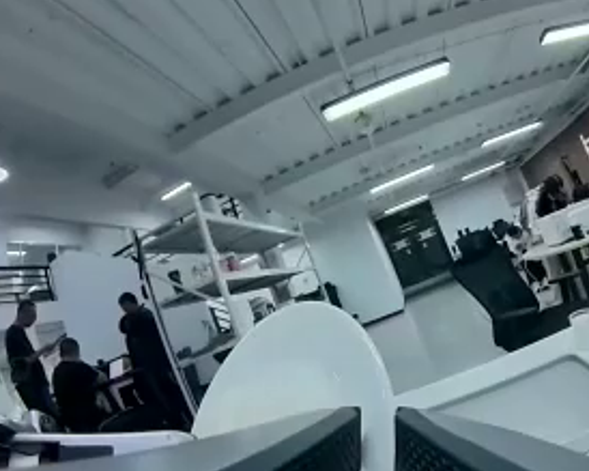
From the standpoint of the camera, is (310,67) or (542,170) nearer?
(310,67)

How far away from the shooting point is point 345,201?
4959 mm

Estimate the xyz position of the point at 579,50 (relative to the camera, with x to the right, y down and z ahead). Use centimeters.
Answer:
(336.6, -246.2, 275.0)

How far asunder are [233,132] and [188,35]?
1286 mm

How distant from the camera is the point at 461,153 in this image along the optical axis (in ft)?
14.043

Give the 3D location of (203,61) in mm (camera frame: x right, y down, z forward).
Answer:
(-666, -1186, 2161)

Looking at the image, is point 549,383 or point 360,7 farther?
point 360,7

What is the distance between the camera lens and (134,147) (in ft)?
8.270

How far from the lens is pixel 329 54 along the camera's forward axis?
7.842ft

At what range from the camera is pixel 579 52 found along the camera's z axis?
2.812 m

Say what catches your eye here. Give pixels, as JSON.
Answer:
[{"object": "plate", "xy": [302, 375]}]

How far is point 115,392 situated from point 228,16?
302.9 cm

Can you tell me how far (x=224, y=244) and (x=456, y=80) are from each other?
308.2cm

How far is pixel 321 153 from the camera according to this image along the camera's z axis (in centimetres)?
429.0

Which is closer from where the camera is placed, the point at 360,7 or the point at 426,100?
the point at 360,7

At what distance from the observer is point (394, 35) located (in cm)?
221.6

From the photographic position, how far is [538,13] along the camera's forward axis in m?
2.050

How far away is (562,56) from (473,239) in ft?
11.152
